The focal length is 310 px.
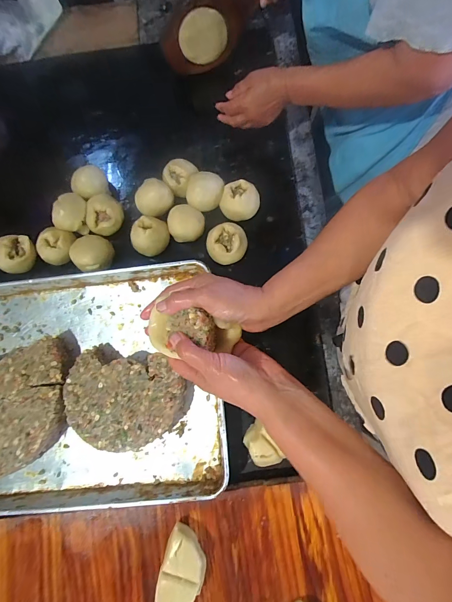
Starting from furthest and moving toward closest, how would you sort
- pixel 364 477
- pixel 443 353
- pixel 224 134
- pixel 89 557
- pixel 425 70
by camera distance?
pixel 224 134 → pixel 89 557 → pixel 425 70 → pixel 364 477 → pixel 443 353

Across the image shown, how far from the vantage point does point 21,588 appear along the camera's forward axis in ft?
1.620

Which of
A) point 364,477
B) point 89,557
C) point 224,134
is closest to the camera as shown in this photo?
point 364,477

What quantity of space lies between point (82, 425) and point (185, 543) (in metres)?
0.246

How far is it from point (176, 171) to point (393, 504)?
0.594 m

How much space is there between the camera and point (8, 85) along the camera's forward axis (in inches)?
26.29

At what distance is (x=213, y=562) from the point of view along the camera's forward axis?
0.481 meters

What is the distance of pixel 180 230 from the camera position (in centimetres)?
60.6

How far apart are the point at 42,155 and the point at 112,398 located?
0.617 metres

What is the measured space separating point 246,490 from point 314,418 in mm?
302

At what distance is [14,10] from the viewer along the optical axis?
0.737 meters

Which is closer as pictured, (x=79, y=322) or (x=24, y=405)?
(x=24, y=405)

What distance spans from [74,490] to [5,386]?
0.723ft

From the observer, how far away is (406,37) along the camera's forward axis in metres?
0.378

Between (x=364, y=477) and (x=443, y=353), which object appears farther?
(x=364, y=477)

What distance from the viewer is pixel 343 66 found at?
463mm

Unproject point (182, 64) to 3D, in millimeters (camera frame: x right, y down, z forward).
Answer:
(-96, -524, 677)

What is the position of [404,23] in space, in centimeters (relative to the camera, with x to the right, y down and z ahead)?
(21.4, -33.4, 36.8)

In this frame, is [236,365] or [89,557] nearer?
[236,365]

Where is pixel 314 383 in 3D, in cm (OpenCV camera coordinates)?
(16.1, 15.1, 55.8)

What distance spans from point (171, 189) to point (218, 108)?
18.7 centimetres

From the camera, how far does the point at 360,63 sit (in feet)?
1.457

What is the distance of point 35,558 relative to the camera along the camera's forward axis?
1.646 ft
